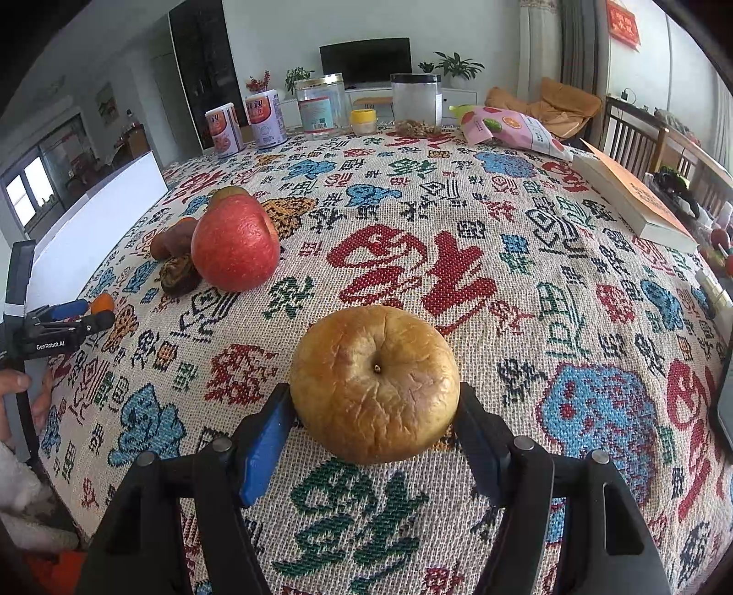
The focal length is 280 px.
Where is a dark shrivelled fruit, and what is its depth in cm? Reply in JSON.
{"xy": [180, 276], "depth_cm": 19.2}
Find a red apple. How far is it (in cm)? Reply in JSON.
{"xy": [235, 250], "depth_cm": 15.5}
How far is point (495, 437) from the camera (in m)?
0.07
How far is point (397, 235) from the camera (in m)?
0.22
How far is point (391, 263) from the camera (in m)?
0.20
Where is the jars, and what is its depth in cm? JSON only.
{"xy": [416, 103], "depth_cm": 36.2}
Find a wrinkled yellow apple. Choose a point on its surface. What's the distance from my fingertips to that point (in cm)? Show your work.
Where the fingertips would meet: at (372, 392), depth ~ 12.9 cm
Wrinkled yellow apple: at (374, 383), depth ~ 9.1 cm
Forward = object depth - fingertip depth = 9.1 - 12.9 = -3.8 cm
Right of the fingertips ~ 0.0 cm
Down from the fingertips ~ -1.4 cm
Distance = sqrt(forward**2 + right**2 + down**2) = sqrt((-3.8)**2 + 0.0**2 + (-1.4)**2) = 4.0 cm
